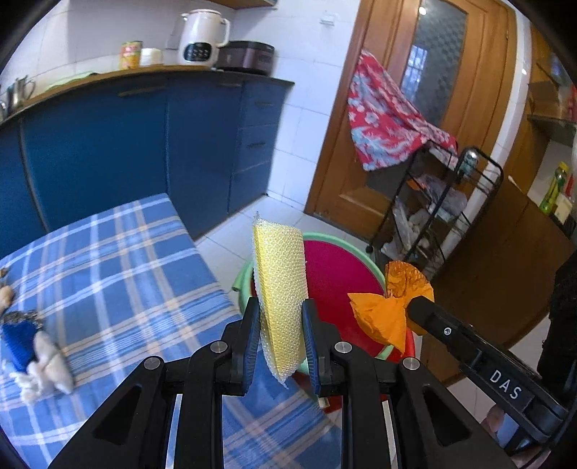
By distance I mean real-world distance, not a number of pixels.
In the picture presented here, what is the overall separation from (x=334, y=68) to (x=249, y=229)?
1.009 metres

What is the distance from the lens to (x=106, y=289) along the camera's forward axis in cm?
20.2

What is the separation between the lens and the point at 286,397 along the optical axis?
0.557 feet

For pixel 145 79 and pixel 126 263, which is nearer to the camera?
pixel 126 263

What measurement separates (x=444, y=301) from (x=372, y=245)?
1.730 ft

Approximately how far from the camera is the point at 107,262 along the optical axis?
9.02 inches

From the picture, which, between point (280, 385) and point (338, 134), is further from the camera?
point (338, 134)

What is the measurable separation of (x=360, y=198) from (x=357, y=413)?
50.54 inches

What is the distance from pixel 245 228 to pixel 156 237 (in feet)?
3.012

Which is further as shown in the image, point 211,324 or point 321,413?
point 211,324

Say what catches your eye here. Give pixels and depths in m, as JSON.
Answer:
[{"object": "blue plaid table", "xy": [119, 274], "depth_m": 0.222}, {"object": "yellow sponge", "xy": [281, 285], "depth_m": 0.109}]

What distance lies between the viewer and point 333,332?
89 millimetres

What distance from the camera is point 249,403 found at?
0.524ft

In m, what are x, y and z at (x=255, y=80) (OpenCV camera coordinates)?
(-0.127, -0.744, 0.790)

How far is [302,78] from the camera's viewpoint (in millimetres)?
967

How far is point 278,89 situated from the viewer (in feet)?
3.193

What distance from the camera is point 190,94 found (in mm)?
574

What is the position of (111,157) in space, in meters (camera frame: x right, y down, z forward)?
(-0.487, -0.251, 0.451)
